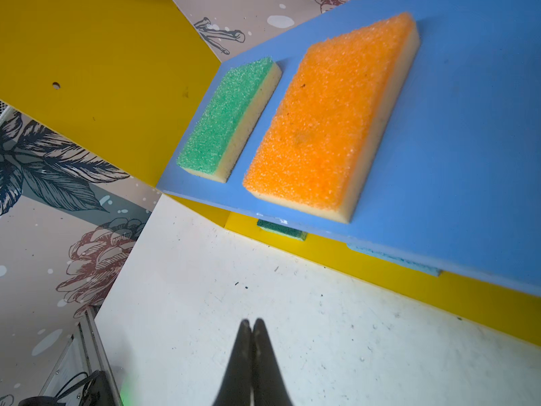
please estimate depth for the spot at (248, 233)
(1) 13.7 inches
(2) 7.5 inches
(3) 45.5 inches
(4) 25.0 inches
(1) 13.7 inches

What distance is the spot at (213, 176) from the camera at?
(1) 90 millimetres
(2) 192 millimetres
(2) 192 millimetres

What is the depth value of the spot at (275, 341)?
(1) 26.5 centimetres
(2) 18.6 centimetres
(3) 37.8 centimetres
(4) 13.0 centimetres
(1) 26.5 centimetres

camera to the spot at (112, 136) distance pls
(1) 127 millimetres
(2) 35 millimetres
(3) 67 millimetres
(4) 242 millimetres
(4) 242 millimetres

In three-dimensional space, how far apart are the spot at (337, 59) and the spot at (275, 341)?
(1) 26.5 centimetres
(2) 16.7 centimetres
(1) 26.5 centimetres

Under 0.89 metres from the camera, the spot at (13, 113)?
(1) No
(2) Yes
(2) Yes

